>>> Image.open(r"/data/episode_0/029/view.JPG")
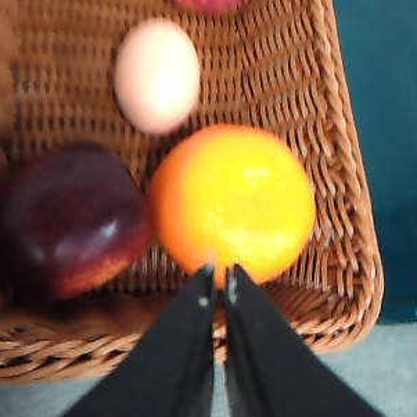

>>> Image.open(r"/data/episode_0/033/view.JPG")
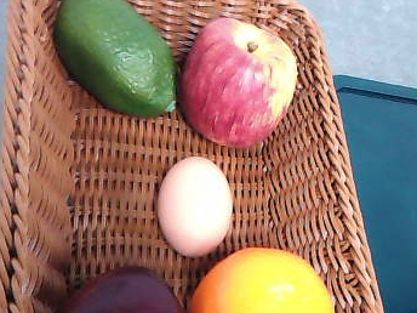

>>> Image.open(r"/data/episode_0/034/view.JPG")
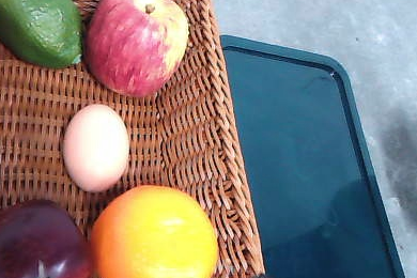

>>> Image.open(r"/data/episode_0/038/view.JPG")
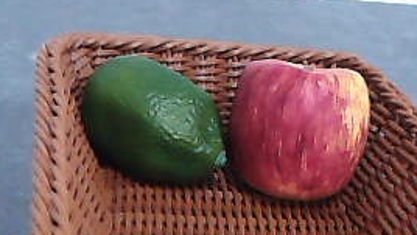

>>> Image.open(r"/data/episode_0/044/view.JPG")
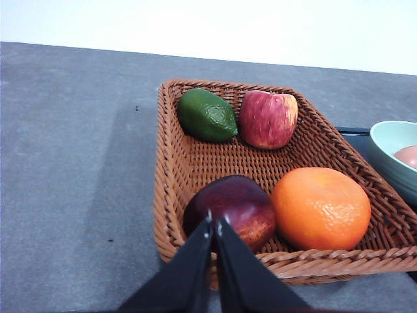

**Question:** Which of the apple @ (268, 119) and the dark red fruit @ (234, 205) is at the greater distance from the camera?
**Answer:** the apple

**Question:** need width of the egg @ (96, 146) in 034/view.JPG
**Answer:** 42 millimeters

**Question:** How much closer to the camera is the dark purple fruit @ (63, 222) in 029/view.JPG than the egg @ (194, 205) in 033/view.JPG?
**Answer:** 68 millimeters

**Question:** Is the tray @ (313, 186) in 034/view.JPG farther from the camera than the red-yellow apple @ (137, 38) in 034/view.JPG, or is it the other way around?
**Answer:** the tray

